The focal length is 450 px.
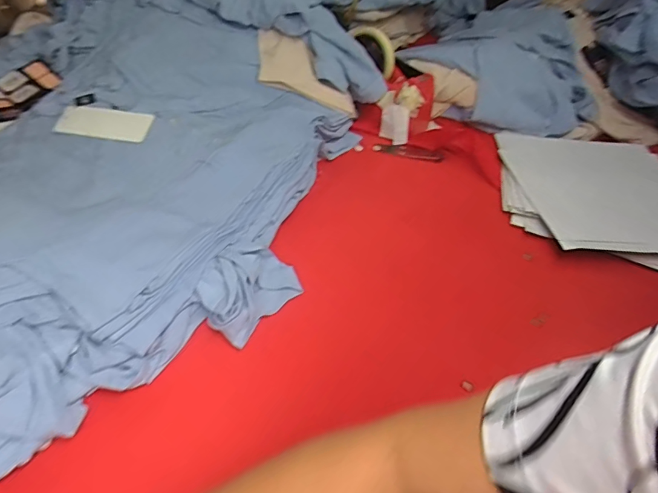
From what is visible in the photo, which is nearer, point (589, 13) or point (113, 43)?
point (113, 43)

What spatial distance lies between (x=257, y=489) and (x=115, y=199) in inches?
14.60

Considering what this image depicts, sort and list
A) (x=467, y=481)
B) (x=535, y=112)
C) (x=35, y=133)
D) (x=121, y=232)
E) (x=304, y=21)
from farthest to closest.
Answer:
(x=535, y=112) > (x=304, y=21) > (x=35, y=133) > (x=121, y=232) > (x=467, y=481)

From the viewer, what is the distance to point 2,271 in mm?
387

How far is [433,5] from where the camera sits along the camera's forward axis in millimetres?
944

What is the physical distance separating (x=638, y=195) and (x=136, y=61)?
74.7 cm

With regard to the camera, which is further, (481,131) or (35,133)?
(481,131)

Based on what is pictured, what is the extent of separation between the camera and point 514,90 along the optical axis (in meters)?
0.718

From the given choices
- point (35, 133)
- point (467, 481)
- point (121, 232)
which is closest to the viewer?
point (467, 481)

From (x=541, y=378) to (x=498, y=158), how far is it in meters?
0.505

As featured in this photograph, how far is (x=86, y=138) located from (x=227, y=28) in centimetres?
25.9

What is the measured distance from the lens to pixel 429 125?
749 millimetres

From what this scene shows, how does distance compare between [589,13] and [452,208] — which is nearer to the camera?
[452,208]

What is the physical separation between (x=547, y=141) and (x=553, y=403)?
0.598 m

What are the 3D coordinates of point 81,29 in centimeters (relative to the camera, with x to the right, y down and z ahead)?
(-38.4, -33.7, 69.9)

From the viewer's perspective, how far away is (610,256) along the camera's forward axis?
530 millimetres

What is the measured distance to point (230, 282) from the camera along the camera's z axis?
17.40 inches

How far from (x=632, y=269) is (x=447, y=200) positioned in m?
0.235

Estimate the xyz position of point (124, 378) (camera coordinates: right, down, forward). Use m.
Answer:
(-0.175, 0.113, 0.385)

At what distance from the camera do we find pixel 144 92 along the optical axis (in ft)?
2.012

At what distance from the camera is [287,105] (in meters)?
0.626

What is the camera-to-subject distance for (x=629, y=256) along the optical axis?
0.536 meters

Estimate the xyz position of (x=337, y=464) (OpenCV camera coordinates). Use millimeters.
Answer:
(4, 112, 231)
